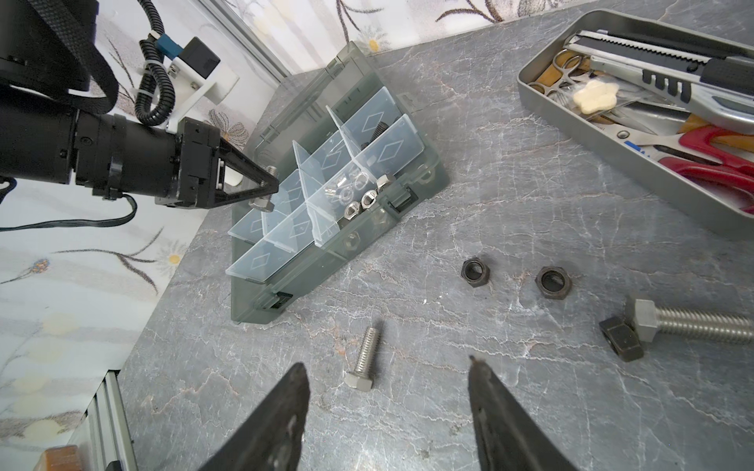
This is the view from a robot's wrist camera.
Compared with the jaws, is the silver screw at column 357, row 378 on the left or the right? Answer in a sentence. The silver screw at column 357, row 378 is positioned to the gripper's left.
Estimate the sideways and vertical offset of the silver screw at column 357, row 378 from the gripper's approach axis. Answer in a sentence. To center the silver screw at column 357, row 378 on the tool axis, the gripper moves 0.9 inches left and 5.0 inches down.
